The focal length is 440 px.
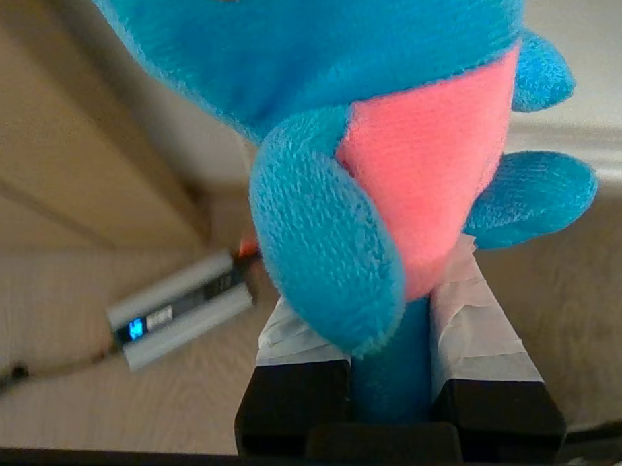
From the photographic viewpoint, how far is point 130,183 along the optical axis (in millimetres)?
480

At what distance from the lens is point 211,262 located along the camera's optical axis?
0.717 metres

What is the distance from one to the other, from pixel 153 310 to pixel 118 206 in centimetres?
20.8

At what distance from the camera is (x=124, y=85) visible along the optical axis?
1.608ft

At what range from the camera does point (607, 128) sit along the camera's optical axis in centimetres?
78.2

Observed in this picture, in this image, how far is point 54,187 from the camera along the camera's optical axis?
1.601 feet

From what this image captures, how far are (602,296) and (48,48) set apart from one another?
0.891m

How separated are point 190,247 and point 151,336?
15.6 cm

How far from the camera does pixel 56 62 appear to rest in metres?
0.303

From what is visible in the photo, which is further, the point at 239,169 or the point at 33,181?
the point at 239,169

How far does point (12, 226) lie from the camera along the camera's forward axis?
625 millimetres

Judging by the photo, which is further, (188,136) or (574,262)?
(574,262)

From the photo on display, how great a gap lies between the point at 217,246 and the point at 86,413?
33.0 cm

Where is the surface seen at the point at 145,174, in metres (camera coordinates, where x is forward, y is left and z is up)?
(0.462, 0.171, 0.060)

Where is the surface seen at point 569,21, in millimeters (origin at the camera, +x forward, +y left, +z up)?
(835, -512, 420)

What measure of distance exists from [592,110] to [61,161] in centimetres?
86.1

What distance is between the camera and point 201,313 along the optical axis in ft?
2.280

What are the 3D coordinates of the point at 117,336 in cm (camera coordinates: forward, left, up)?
(67.7, 29.2, -15.7)

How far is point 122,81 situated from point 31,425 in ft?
1.818

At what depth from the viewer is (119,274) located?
755 mm

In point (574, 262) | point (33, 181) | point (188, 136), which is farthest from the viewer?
point (574, 262)

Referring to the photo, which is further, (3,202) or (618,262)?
(618,262)

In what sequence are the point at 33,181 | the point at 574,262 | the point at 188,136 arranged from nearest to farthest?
the point at 33,181
the point at 188,136
the point at 574,262
